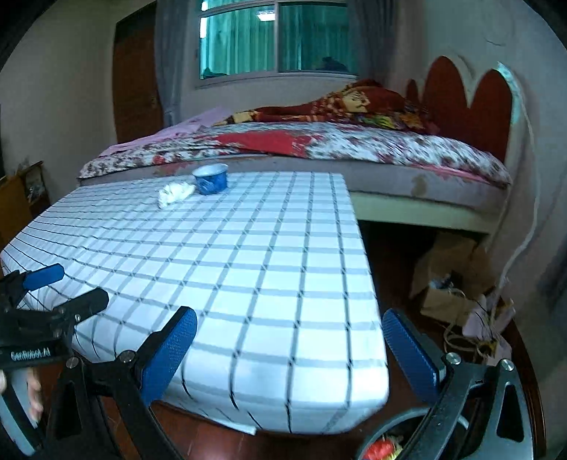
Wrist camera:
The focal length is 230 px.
[request] Please tell me the depth of the spot at pixel column 194, row 126 as seen from the camera. Report lengths in inches. A rough figure will do.
[reply] 47 in
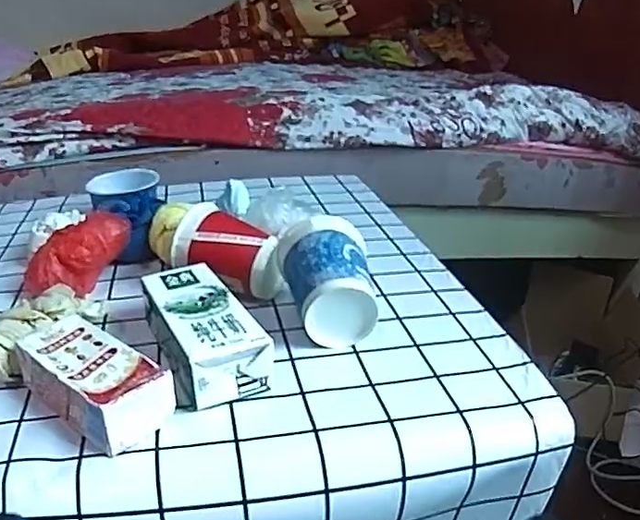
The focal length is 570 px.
[request] Please tell me the depth of the spot at pixel column 248, row 379 as seen from the camera. Report lengths in inches. A rough figure will do.
[reply] 13 in
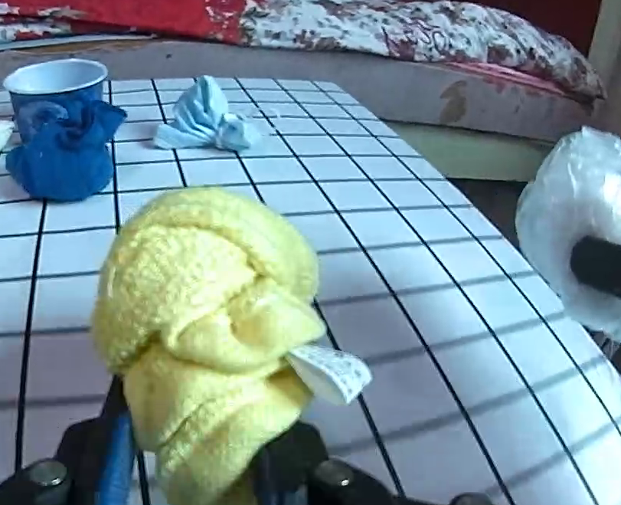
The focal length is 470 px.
[request] Please tell me the depth of the spot at pixel column 320, row 167 as seen from the camera. Report lengths in inches. A rough figure will do.
[reply] 14 in
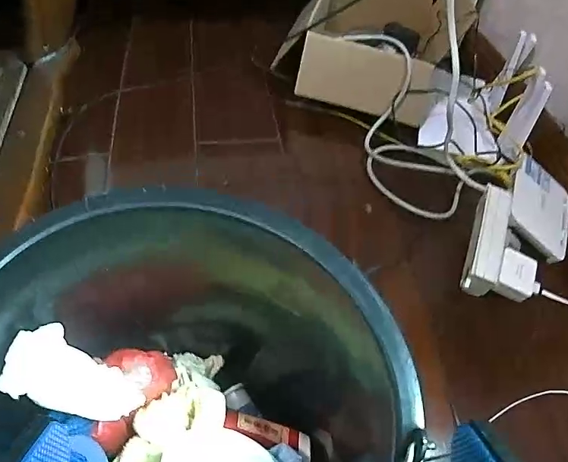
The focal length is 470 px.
[request] Please tell me the depth of the spot at pixel column 253, row 64 as seen from the camera. Report lengths in inches. A rough figure will do.
[reply] 30 in
